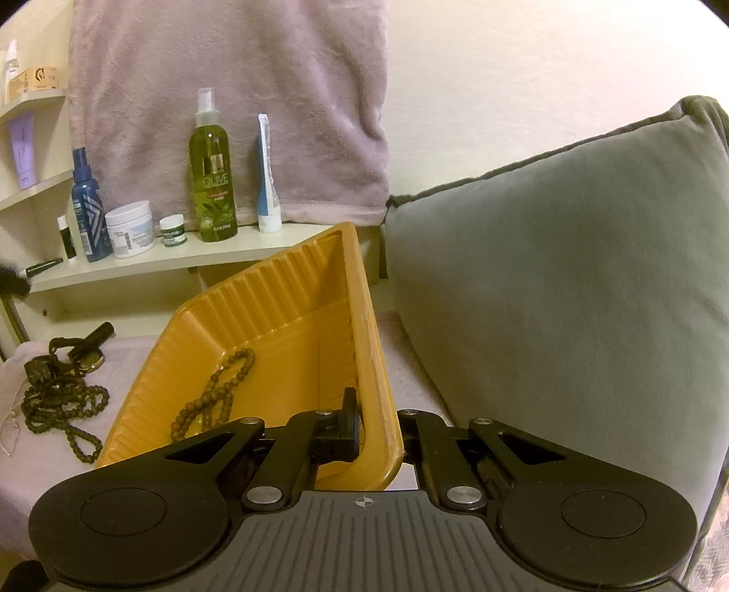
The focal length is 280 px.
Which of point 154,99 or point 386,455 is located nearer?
point 386,455

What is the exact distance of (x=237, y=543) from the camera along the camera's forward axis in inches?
1.58

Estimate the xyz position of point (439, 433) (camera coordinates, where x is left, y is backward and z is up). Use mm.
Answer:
(-25, -82, -39)

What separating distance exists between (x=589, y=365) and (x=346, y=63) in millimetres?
342

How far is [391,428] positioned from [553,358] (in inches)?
4.41

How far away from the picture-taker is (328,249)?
26.4 cm

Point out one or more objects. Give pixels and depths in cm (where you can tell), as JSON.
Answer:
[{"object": "tilted yellow tray", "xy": [273, 309], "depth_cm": 28.4}, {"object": "brown bead string", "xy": [214, 392]}]

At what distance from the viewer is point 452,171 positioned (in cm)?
35.5

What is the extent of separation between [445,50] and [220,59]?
0.257 m

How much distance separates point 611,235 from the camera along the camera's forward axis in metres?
0.112

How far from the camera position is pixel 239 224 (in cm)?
33.1

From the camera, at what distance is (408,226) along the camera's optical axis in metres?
0.281

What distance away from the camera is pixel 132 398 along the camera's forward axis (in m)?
0.158

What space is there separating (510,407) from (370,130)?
300 millimetres

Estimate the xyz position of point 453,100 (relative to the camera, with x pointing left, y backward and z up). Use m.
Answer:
(-0.121, -0.301, 0.251)

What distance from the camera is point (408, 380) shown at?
26.2 cm

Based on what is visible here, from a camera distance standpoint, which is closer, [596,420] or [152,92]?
[596,420]

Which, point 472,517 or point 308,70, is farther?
point 308,70
